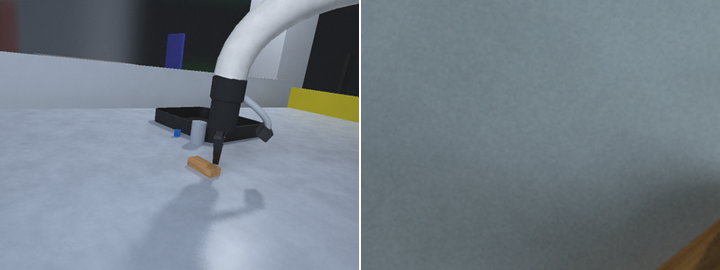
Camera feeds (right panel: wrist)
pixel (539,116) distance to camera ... 10.1 centimetres
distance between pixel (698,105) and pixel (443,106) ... 4.0 centimetres
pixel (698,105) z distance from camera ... 9.9 centimetres
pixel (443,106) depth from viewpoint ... 10.1 centimetres
